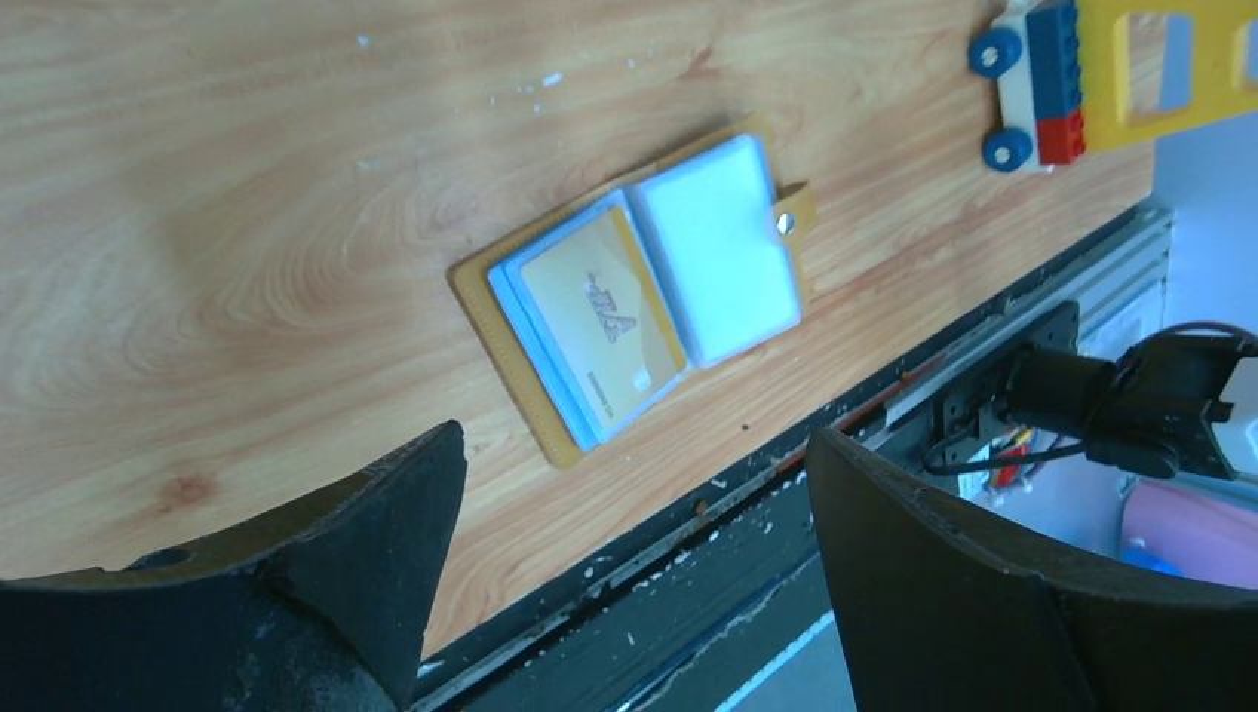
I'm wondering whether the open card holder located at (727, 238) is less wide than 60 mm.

Nope.

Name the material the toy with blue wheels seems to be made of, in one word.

Plastic

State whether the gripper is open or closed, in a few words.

The gripper is open.

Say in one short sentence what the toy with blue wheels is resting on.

The toy with blue wheels is on the wood-patterned tabletop.

